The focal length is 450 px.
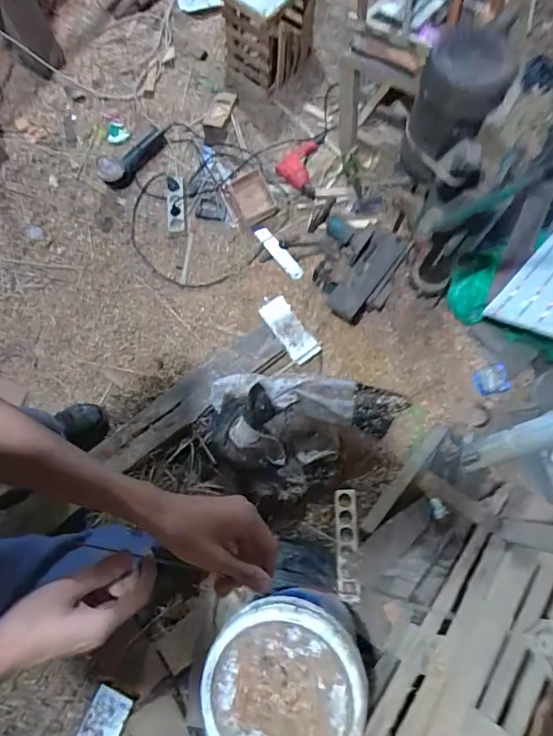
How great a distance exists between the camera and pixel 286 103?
1.659 m

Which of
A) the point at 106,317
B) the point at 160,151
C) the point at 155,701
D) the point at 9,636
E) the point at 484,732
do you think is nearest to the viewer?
the point at 9,636

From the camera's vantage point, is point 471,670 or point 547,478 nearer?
point 471,670

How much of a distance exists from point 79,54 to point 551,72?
5.875 ft

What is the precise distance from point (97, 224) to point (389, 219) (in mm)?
958

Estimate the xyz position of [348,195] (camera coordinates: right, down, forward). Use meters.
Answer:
(0.238, -0.576, 1.496)

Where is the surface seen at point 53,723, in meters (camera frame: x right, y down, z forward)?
(-0.557, 0.888, 1.123)

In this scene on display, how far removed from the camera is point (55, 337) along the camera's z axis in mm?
1404

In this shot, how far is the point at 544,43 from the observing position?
6.214ft

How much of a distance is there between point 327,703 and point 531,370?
0.995 meters

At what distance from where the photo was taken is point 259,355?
1283 mm

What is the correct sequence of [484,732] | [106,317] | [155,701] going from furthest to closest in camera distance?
[106,317] > [155,701] > [484,732]

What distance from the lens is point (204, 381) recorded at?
4.177 ft

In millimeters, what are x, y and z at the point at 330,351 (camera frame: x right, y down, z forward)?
(160, -48, 1327)

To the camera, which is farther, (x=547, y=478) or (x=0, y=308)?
(x=0, y=308)

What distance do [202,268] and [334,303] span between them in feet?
1.626

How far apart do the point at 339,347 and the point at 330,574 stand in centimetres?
61.6

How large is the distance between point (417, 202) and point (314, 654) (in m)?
0.919

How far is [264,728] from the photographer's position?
83.2cm

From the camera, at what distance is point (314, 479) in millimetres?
1230

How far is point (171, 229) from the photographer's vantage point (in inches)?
57.33

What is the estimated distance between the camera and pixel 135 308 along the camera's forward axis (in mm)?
1422

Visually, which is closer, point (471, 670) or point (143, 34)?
point (471, 670)
